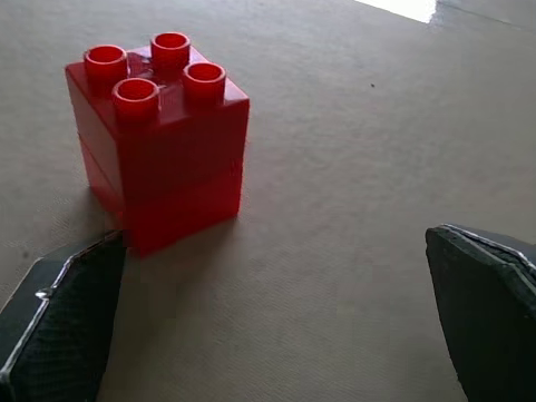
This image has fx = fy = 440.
Prompt: For a 2 cm opening, is the red cube narrow enough? (yes/no)
Response: no

